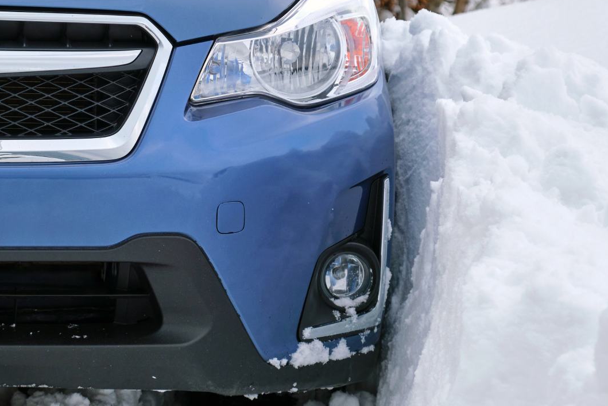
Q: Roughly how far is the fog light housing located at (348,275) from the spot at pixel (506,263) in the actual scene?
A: approx. 1.3 ft
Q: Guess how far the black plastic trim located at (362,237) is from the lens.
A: approx. 6.4 ft
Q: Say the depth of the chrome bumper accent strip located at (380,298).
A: approx. 6.5 ft
